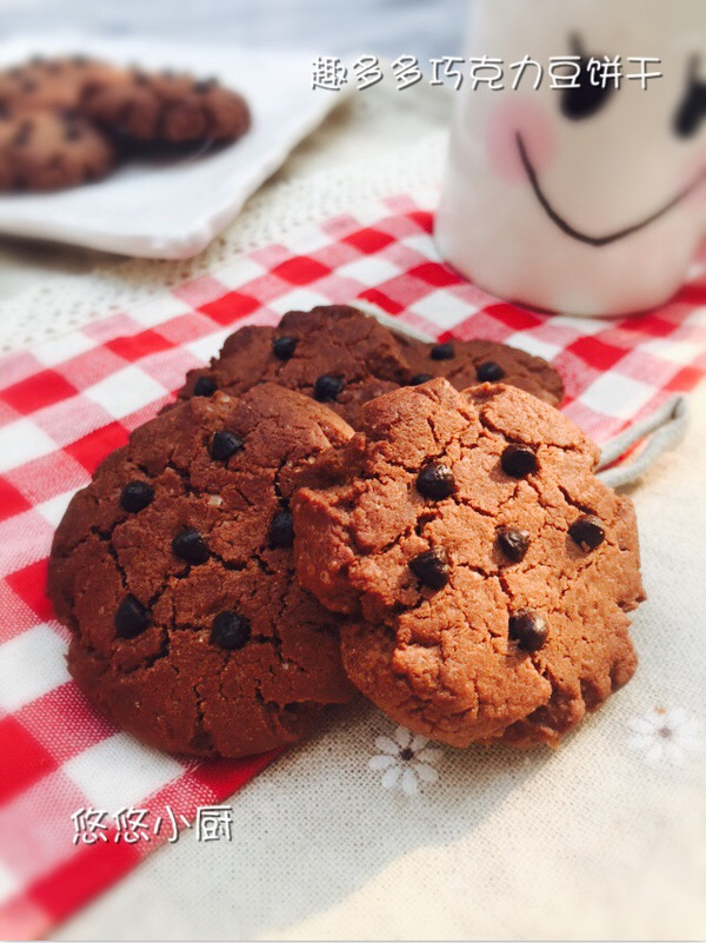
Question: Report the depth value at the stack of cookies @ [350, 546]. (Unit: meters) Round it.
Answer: 0.21 m

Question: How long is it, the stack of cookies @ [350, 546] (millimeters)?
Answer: 100 mm

